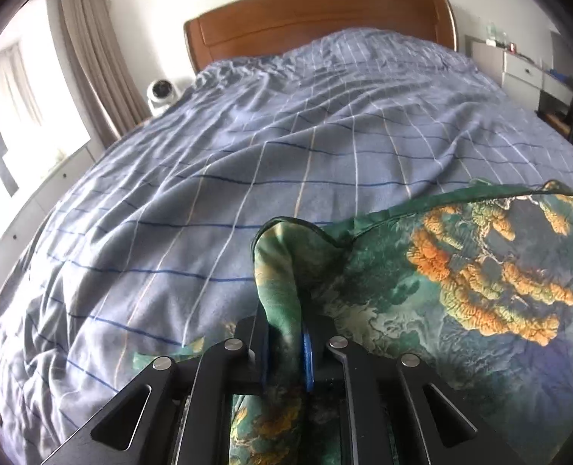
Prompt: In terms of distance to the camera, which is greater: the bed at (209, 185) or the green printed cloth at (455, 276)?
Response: The bed is the more distant one.

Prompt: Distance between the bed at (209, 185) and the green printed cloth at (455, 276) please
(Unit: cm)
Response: It's about 20.7 centimeters.

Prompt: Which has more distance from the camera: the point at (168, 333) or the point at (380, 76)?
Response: The point at (380, 76) sits farther back.

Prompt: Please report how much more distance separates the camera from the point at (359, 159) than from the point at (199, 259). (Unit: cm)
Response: It's 5.6 centimeters farther away.

